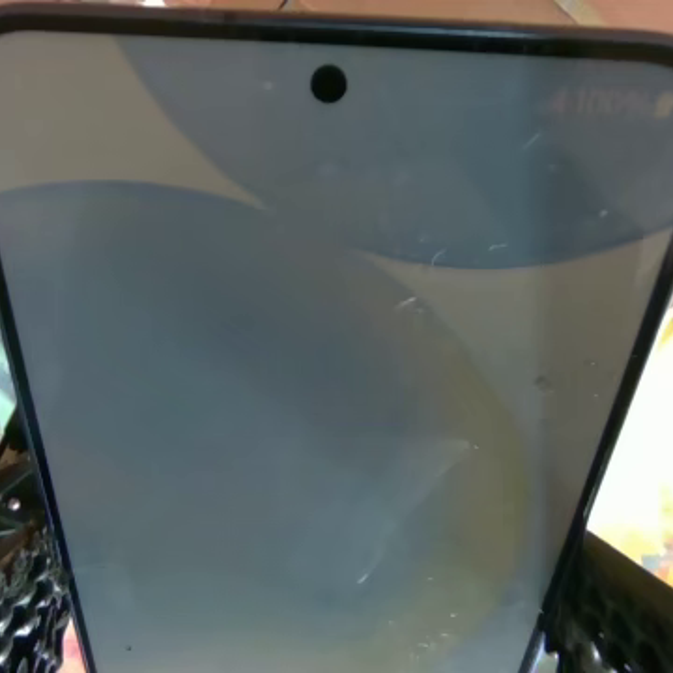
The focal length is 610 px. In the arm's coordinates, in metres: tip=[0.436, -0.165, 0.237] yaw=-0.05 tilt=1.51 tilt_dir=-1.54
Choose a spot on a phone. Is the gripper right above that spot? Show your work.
Phone: pixel (337, 221)
Where the gripper would land: (310, 552)
Error right in the picture ≈ 0.045 m
Error up in the picture ≈ 0.012 m
Picture right, in the arm's axes = (cos(yaw), sin(yaw)) = (cos(-0.05), sin(-0.05)) = (0.999, -0.050)
Picture up, in the arm's axes = (-sin(yaw), cos(yaw)) = (0.050, 0.999)
Move = error right · picture right + error up · picture up = 0.045 · (0.999, -0.050) + 0.012 · (0.050, 0.999) = (0.046, 0.010) m
New position = tip + move = (0.436, -0.165) + (0.046, 0.010) = (0.482, -0.155) m
Length of the move = √(0.046² + 0.010²) = 0.047 m
Lined up (within 0.02 m)? 0.047 ≥ 0.02, so no
